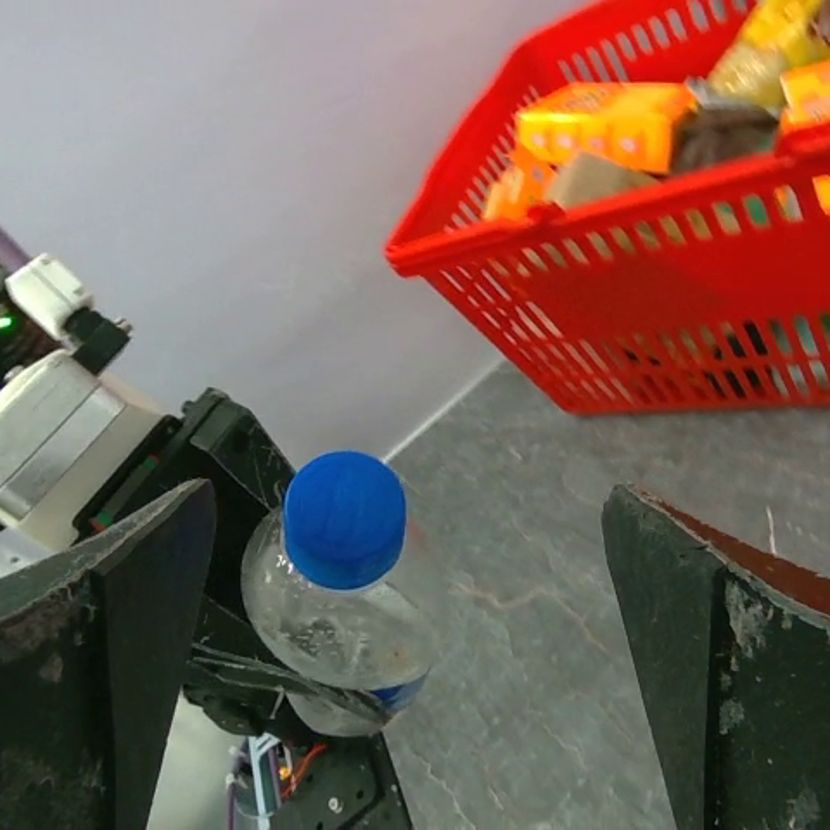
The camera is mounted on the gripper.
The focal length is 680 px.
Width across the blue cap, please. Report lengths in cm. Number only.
2.9
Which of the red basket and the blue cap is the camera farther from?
red basket
